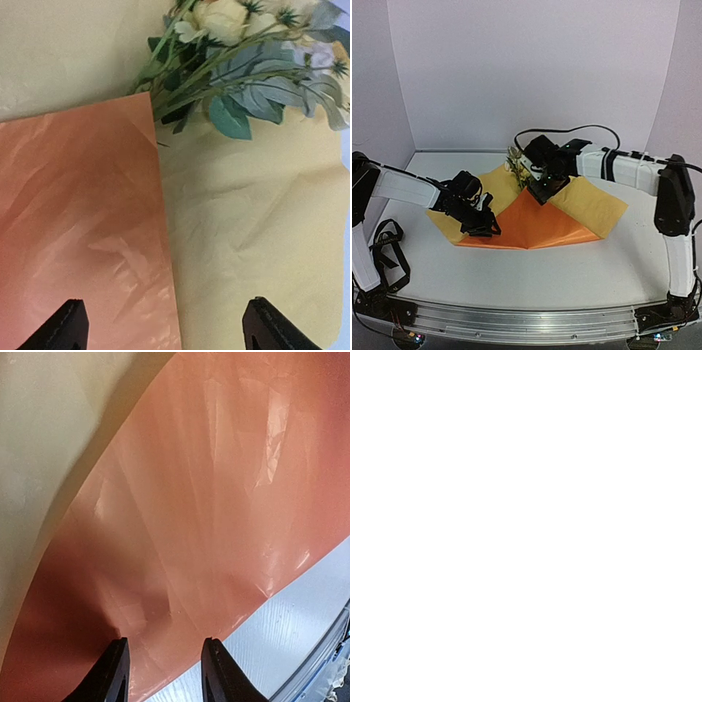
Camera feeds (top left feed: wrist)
Q1. how far left or right do the fingers have to go to be in line with the flowers located at [263, 50]
Answer in a sentence.
A1. It comes to 0.07m to the right.

Q2. What depth does the camera see the flowers located at [263, 50] at? Answer in a sentence.
A2. That's 0.18m.

